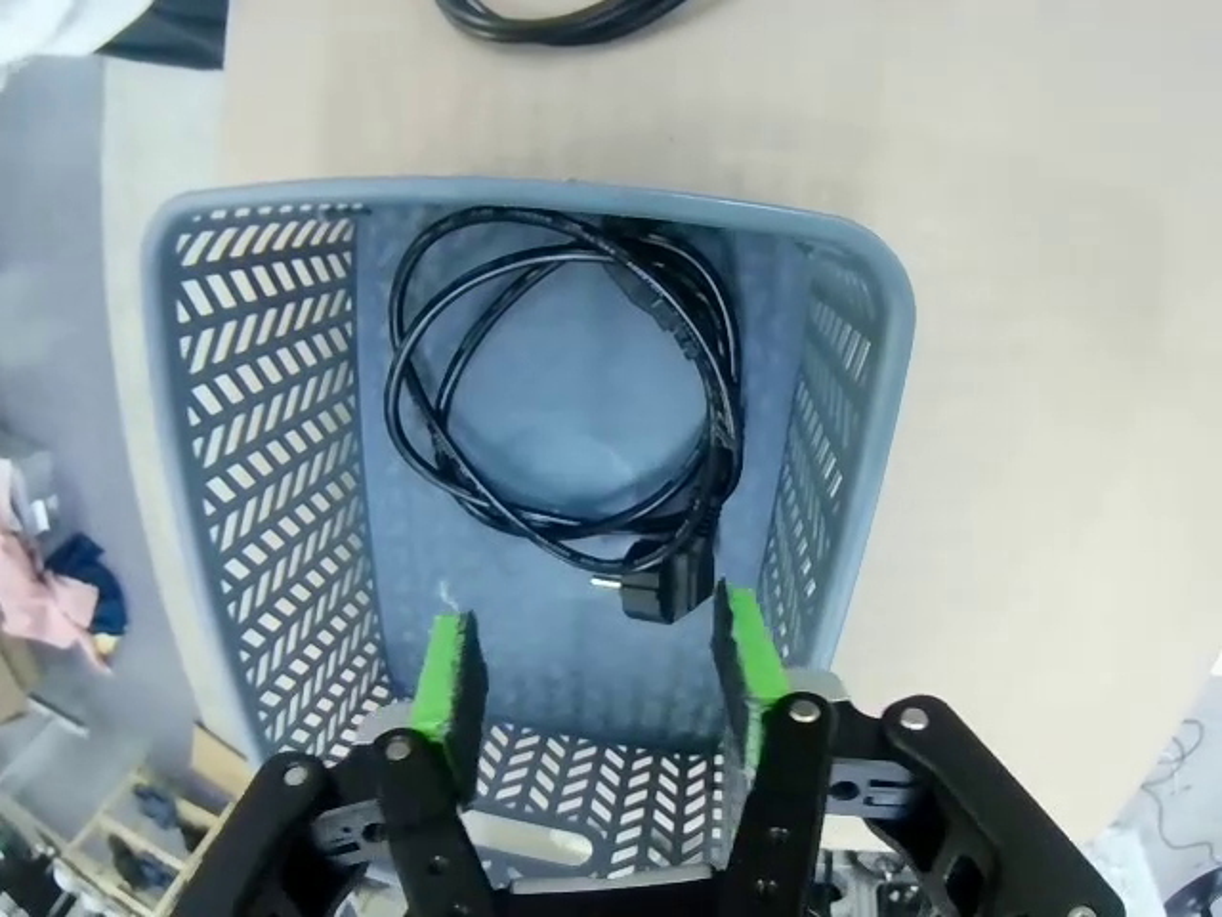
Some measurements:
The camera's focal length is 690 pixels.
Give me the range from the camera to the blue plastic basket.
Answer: Depth: 31.5 cm.
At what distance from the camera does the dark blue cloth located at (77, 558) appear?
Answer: Approximately 176.7 cm.
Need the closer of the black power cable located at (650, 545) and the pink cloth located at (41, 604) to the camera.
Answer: The black power cable is in front.
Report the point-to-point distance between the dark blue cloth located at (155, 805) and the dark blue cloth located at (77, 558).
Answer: My estimate is 113.0 cm.
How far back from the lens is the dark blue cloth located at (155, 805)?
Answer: Maybe 212.9 cm.
